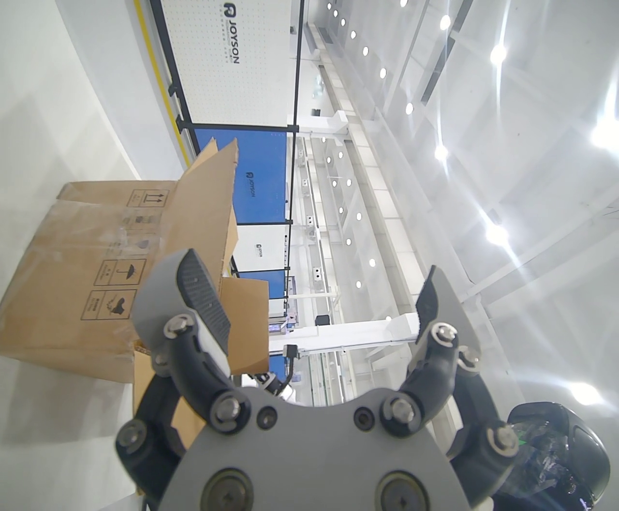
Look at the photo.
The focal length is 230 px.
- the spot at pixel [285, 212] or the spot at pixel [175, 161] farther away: the spot at pixel [285, 212]
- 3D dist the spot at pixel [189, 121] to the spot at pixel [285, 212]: 156 cm
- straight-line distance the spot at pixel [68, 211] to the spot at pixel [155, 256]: 15 cm
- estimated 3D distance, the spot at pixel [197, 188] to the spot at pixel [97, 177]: 25 cm
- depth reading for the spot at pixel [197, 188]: 28 cm
